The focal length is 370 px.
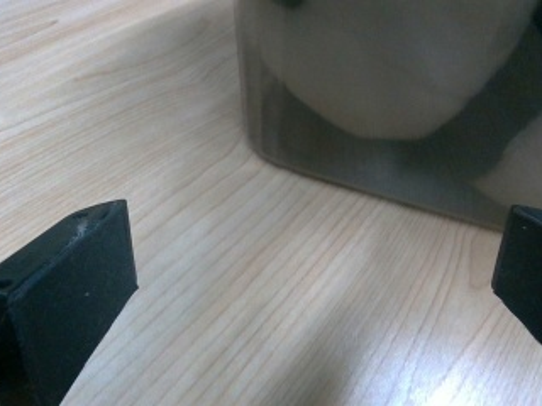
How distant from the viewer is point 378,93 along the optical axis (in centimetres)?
13.7

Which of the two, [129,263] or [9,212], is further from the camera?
[9,212]

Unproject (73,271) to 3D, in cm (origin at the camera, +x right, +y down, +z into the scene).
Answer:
(-3.6, 1.3, 6.8)

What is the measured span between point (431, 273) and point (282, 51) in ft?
0.36

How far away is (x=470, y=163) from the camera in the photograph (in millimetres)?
147

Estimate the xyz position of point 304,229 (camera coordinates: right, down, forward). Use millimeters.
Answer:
(15, 12, 165)

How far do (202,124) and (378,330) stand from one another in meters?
0.13

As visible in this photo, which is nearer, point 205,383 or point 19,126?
point 205,383

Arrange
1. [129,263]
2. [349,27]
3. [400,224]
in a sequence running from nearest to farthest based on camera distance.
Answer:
[129,263], [349,27], [400,224]

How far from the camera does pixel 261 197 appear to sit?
0.17 metres

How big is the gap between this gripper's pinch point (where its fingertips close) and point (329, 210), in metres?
0.06

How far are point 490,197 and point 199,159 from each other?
0.439 ft

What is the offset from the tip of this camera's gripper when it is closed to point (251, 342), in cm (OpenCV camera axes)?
(-1.9, 4.4, 2.3)

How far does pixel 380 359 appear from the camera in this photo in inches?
5.36

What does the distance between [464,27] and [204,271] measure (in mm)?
126

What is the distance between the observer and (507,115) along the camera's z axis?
0.13 metres

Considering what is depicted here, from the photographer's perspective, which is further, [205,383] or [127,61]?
[127,61]

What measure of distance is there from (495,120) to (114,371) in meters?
0.16

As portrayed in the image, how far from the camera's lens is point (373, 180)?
170 millimetres

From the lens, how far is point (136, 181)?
17.2 centimetres

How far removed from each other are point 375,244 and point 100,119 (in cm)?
15.1

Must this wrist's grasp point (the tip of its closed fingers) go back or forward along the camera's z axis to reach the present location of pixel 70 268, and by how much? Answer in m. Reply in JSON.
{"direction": "back", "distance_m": 0.046}

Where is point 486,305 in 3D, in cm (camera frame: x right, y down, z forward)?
(9.1, 4.3, 15.2)

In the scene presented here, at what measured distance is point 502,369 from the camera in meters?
0.14

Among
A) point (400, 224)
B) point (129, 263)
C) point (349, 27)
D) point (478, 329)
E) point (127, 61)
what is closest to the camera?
point (129, 263)

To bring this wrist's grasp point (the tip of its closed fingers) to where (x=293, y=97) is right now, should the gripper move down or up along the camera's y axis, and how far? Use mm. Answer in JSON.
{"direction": "up", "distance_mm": 51}

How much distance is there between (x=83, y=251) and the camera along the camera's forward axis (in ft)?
0.23
